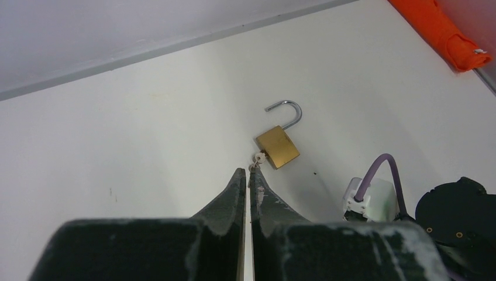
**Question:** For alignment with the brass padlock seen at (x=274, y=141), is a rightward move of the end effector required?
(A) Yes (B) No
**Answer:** (A)

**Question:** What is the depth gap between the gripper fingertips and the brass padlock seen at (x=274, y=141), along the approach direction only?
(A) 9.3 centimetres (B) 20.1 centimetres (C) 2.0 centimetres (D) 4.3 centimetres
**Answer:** (B)

